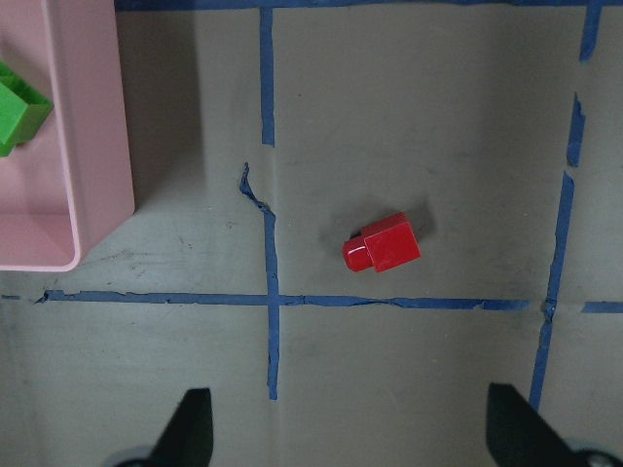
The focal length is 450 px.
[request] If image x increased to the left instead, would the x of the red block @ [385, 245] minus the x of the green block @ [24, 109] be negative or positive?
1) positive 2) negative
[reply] 2) negative
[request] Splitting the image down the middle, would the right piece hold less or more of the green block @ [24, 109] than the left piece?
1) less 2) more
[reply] 1) less
